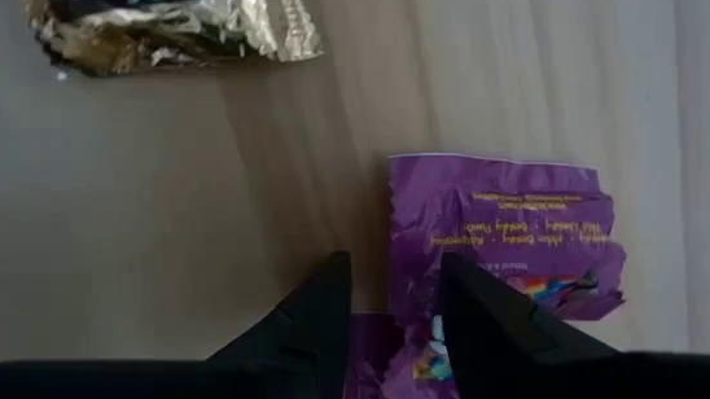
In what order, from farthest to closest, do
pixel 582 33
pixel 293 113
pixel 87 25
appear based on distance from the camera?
pixel 582 33, pixel 293 113, pixel 87 25

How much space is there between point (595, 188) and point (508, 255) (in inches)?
1.56

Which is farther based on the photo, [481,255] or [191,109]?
[481,255]

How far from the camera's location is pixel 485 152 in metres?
0.119

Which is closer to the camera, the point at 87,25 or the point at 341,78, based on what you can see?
the point at 87,25

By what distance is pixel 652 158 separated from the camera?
0.468 ft

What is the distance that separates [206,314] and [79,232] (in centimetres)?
3.2

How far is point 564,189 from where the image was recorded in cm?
12.5

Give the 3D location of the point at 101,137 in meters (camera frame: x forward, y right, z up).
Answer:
(0.085, -0.052, 0.013)

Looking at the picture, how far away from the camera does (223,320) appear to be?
10.0 cm

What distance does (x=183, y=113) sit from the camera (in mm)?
90

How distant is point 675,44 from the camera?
0.138 metres

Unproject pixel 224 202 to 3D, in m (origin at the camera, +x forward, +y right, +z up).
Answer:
(0.096, -0.030, -0.001)

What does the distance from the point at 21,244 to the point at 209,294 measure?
3.9cm

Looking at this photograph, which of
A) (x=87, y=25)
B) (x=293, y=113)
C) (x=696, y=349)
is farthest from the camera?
(x=696, y=349)

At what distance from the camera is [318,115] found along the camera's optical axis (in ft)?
0.329

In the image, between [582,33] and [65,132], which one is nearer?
[65,132]

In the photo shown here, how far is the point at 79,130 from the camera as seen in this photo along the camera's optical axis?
0.273 feet

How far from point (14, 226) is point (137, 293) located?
0.089ft

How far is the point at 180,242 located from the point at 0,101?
1.69 inches

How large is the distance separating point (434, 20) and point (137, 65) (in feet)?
0.231

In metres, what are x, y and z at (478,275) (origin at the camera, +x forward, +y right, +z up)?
(0.089, 0.026, -0.016)

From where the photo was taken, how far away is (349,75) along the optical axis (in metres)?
0.101
